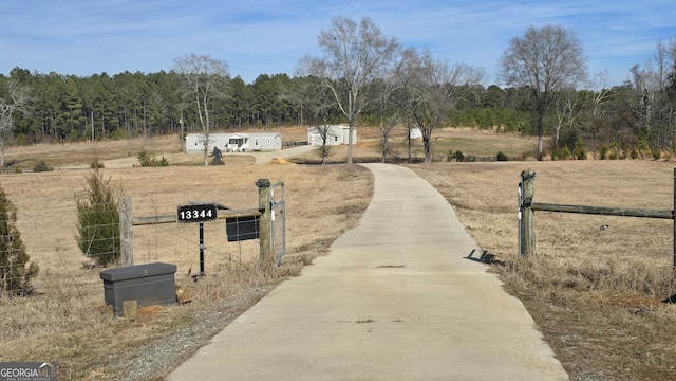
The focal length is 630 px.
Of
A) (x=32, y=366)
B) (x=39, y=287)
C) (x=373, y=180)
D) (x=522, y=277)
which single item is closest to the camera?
(x=32, y=366)

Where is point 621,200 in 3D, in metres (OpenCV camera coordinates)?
(12.92, 0.46, 28.78)

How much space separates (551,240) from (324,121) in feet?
196

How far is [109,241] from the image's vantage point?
15391 mm

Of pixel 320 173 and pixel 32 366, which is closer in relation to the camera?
pixel 32 366

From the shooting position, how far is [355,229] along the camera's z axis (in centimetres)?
1780

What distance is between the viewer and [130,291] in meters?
7.73

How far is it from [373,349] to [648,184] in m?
33.5

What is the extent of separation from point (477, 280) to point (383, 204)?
47.6 ft

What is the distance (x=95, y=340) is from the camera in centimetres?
661

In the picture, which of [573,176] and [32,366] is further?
[573,176]

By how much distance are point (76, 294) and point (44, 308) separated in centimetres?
125

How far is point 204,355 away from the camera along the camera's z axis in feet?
19.1

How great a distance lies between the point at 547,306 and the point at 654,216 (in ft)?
7.43

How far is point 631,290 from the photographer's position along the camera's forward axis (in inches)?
330

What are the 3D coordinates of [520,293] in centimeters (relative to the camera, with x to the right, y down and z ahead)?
(245, 138, 848)

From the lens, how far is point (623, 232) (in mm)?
17953

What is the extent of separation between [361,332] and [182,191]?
3547 cm

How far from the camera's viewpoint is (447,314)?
7238mm

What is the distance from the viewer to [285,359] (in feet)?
18.6

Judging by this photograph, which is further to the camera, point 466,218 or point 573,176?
point 573,176

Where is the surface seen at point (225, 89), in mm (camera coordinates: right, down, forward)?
(-14199, -12733, 79750)

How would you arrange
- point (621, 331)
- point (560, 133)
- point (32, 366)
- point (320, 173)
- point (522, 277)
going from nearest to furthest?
1. point (32, 366)
2. point (621, 331)
3. point (522, 277)
4. point (320, 173)
5. point (560, 133)
